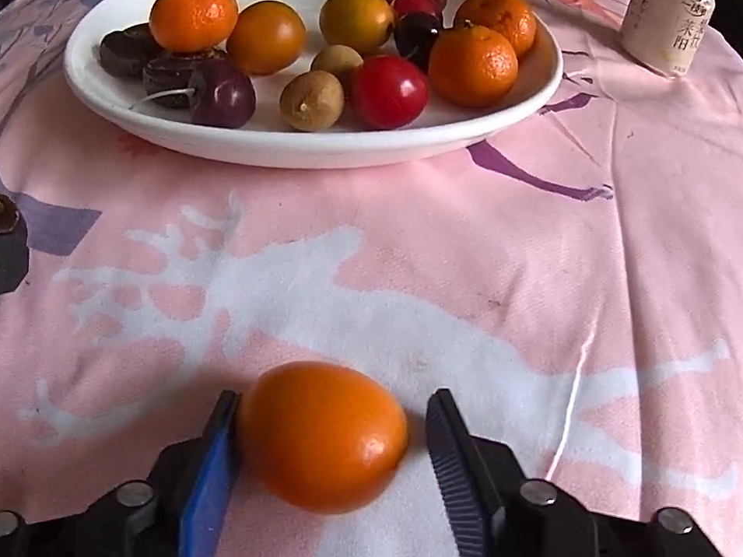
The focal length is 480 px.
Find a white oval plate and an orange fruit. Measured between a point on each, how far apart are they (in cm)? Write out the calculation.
White oval plate: at (315, 148), depth ~ 14.5 cm
Orange fruit: at (323, 436), depth ~ 9.7 cm
Difference across the image ~ 7.4 cm
Depth difference = 14.5 - 9.7 = 4.8 cm
Distance = sqrt(difference across the image**2 + depth difference**2) = sqrt(7.4**2 + 4.8**2) = 8.8 cm
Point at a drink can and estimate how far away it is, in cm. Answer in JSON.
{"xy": [669, 15], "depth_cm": 24.6}
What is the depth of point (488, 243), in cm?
16.5
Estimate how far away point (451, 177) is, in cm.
18.5
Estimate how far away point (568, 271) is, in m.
0.161
